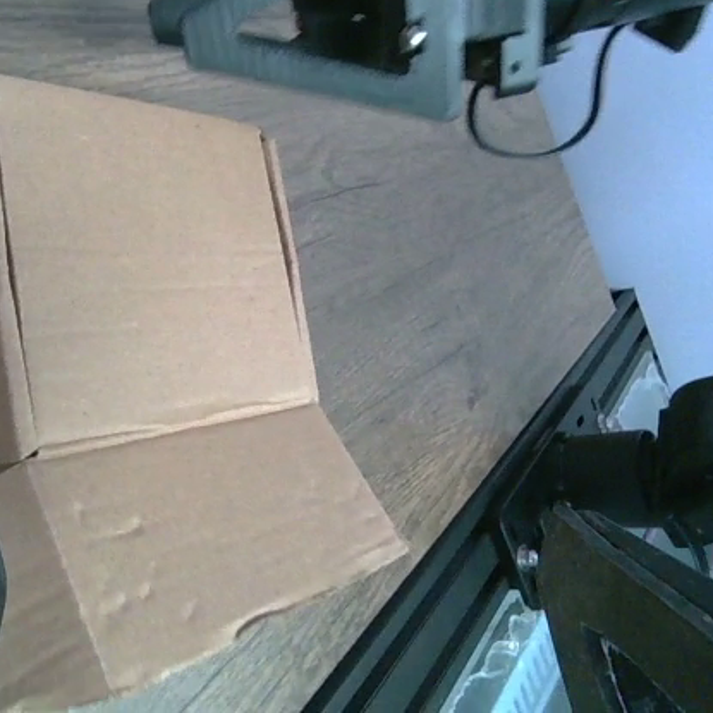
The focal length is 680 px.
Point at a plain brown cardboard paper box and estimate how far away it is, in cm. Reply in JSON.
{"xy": [114, 344], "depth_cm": 18.2}
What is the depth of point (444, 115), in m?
0.19
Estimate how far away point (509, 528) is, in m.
0.40
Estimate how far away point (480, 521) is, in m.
0.40
